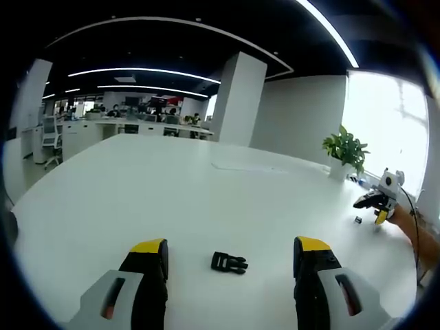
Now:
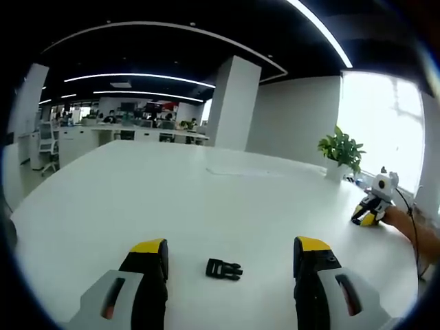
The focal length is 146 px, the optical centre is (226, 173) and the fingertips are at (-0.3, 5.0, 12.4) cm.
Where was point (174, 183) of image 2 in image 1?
[179, 176]
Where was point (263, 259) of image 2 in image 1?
[267, 254]
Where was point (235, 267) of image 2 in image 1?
[240, 261]
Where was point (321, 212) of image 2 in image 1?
[324, 210]
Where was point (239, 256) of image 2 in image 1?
[244, 250]
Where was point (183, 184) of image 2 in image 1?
[188, 178]
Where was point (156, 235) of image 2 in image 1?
[157, 233]
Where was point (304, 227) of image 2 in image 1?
[306, 224]
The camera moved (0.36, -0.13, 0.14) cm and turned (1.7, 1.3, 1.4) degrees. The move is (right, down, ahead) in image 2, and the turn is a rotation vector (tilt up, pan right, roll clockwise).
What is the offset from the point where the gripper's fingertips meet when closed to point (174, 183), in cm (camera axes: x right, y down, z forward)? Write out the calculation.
In image 1: (179, 176)
Lens distortion: small
Corrected for the turn = (179, 176) rotated by (-1.7, -1.3, -1.4) degrees = (175, 182)
Shift in x = 175 − 174 = 1 px, too small to triangulate
Depth by eye ≈ 28.2 cm
Right of the camera ≈ -10.5 cm
Down from the camera ≈ 2.0 cm
Offset = (right, down, depth) − fingertips = (-10.5, 2.0, 28.2) − (-0.3, 5.0, 12.4) = (-10.2, -3.0, 15.8) cm
If I closed now, would that point be between the fingertips? no
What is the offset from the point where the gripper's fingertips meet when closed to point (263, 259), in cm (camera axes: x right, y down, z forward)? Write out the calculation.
In image 1: (267, 254)
Lens distortion: too large to triangulate
Depth by eye ≈ 13.1 cm
Right of the camera ≈ 3.9 cm
Down from the camera ≈ 9.1 cm
Offset = (right, down, depth) − fingertips = (3.9, 9.1, 13.1) − (-0.3, 5.0, 12.4) = (4.2, 4.1, 0.7) cm
If I closed now, would that point be between the fingertips? no
